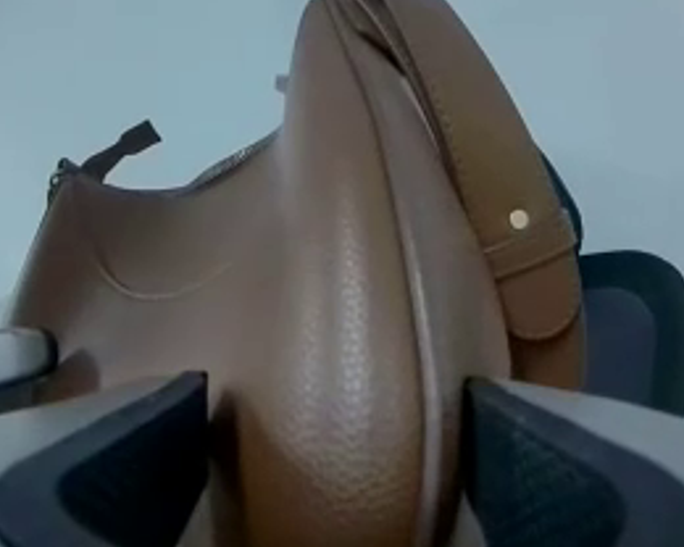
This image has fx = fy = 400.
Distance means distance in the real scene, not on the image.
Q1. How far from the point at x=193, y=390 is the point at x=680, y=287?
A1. Best guess: 45.5 centimeters.

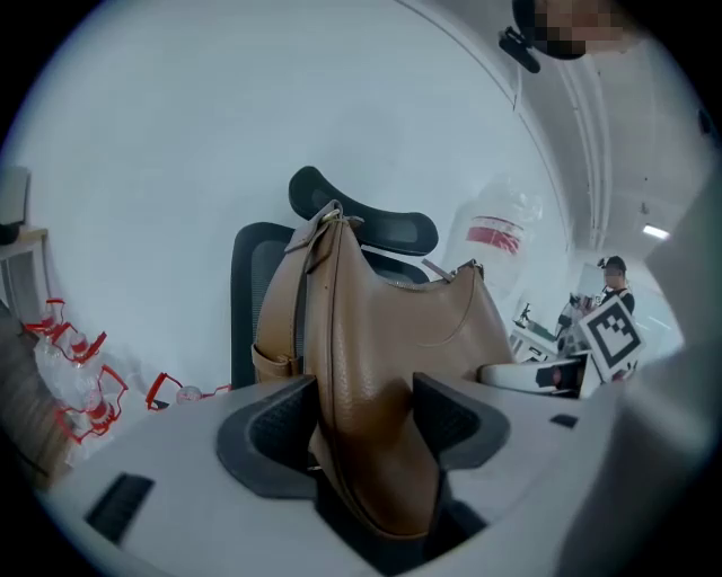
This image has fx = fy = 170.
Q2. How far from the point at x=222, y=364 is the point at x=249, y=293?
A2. Best guess: 31.3 centimeters.

